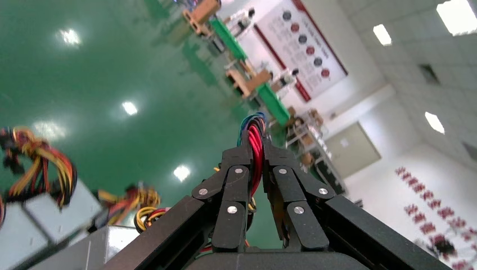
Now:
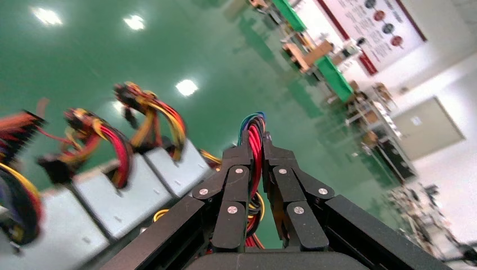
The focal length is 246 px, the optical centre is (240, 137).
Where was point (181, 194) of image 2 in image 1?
[60, 240]
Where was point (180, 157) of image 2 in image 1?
[68, 201]
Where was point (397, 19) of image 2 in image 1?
[324, 54]
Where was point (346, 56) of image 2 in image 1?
[283, 84]
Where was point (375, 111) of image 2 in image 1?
[310, 134]
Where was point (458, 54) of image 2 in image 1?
[372, 87]
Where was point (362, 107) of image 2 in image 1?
[299, 130]
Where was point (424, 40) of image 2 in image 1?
[346, 74]
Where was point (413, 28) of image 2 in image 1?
[337, 63]
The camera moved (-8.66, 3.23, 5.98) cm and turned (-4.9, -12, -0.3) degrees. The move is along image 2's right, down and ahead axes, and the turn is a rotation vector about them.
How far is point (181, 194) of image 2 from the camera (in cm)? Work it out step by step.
Match in image 1: (60, 240)
Lens distortion: small
Without the rotation = (60, 240) rotated by (4.9, 12, 0.3) degrees = (133, 205)
Shift in x = 133 - 181 = -48 px
Pixels from centre = 133 - 240 = -107 px
Depth = (focal length · move right - pixels from centre · move ahead) / shift = (246 · (-8.66) - (-107) · 5.98) / (-48) = (-2130.36 - (-639.86)) / (-48) = -1490.5 / (-48) = 31.1 cm
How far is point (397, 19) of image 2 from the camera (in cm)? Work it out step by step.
Match in image 1: (324, 54)
Lens distortion: small
Without the rotation = (324, 54) rotated by (4.9, 12, 0.3) degrees = (392, 20)
Shift in x = 392 - 397 = -5 px, too small to triangulate
Estimated depth ≈ 599.6 cm
